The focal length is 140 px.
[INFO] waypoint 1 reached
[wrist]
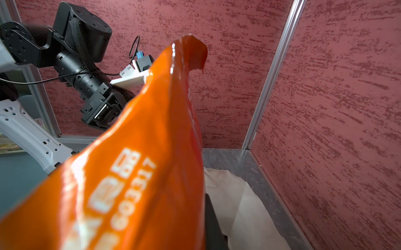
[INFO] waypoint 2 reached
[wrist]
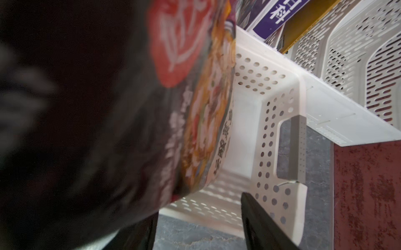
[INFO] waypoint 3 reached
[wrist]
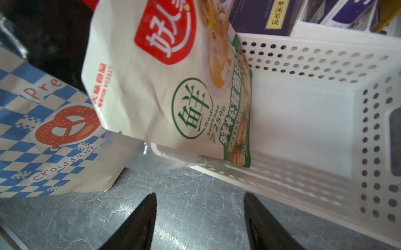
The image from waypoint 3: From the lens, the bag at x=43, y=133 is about 116 mm away.
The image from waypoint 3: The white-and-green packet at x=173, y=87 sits 97 mm from the camera.
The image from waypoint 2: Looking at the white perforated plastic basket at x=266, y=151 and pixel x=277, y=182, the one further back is the white perforated plastic basket at x=266, y=151.
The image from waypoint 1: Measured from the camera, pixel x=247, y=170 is 692 mm away.
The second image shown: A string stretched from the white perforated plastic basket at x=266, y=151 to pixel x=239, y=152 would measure 42 mm.
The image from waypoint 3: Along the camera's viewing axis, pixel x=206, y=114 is 125 mm out.
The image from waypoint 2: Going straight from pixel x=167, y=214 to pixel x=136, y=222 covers 68 mm.
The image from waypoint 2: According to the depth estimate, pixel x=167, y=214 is 123 mm from the camera.
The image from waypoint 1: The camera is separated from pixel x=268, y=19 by 580 mm.
